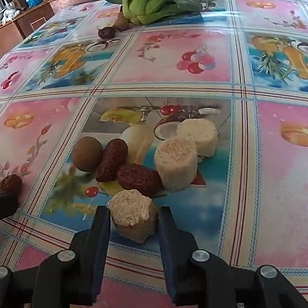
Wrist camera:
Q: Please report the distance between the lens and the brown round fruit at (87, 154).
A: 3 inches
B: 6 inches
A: B
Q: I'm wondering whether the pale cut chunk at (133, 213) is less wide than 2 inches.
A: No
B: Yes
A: B
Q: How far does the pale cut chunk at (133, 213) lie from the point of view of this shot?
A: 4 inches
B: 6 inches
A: A
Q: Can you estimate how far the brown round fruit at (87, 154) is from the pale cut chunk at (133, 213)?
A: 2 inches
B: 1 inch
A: A
